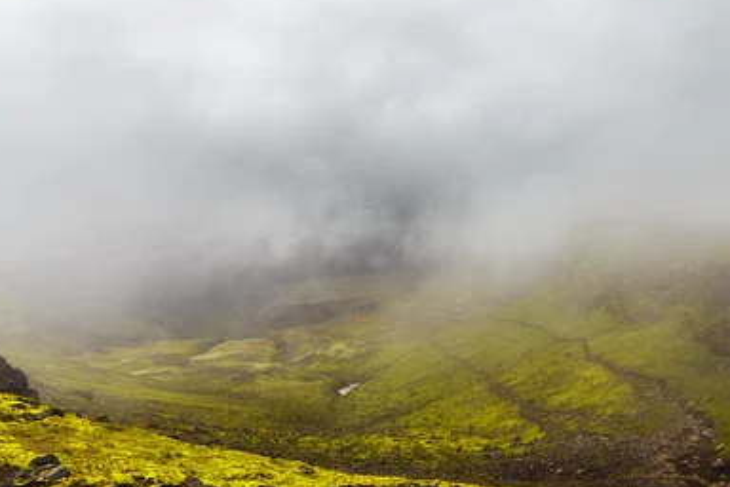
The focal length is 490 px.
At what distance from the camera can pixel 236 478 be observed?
37837mm

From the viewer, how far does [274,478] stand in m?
39.3

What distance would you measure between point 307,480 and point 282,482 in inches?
105

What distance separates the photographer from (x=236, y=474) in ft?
129

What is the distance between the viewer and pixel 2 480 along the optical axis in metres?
29.4

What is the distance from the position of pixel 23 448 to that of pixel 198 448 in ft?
69.0

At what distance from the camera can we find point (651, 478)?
75.1 meters

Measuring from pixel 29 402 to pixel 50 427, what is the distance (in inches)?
464

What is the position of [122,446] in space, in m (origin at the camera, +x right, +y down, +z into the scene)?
(-20.44, 17.49, 45.91)

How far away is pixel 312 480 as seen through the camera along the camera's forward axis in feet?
133

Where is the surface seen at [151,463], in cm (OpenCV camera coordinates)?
(-1545, 1631, 3924)

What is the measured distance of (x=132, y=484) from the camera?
30733 millimetres

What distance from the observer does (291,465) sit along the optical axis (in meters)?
49.9

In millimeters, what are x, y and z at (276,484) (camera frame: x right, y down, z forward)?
(-5930, 17231, 36790)

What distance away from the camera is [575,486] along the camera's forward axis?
76853mm
